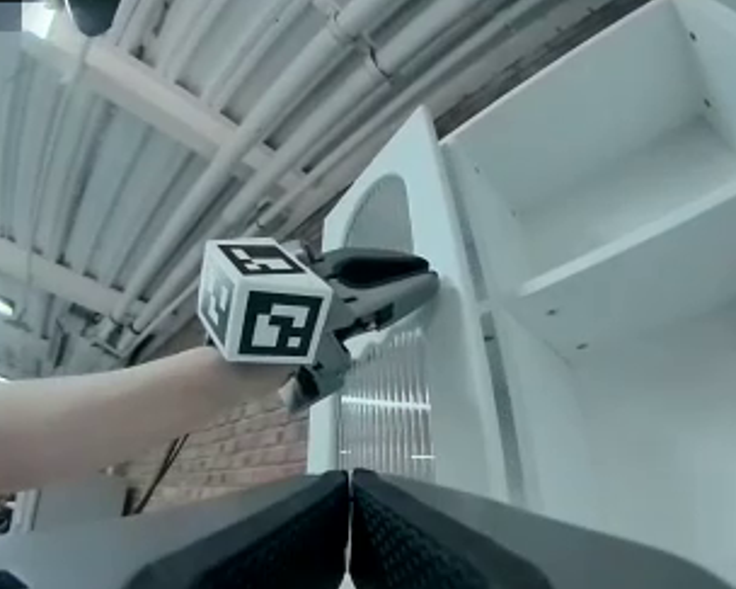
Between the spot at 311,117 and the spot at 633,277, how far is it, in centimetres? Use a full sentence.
The 3D distance between the spot at 633,277 and the spot at 311,117 comes to 110.2 centimetres.
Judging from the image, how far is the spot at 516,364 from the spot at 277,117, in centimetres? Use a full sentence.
Taking depth into account, the spot at 516,364 and the spot at 277,117 are 113.0 centimetres apart.
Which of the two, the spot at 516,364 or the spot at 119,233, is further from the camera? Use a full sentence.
Between the spot at 516,364 and the spot at 119,233, the greater distance from the camera belongs to the spot at 119,233.
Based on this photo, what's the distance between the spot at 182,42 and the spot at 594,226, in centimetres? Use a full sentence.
A straight line from the spot at 182,42 to the spot at 594,226 would be 158.7 centimetres long.
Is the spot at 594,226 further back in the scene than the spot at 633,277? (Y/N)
Y
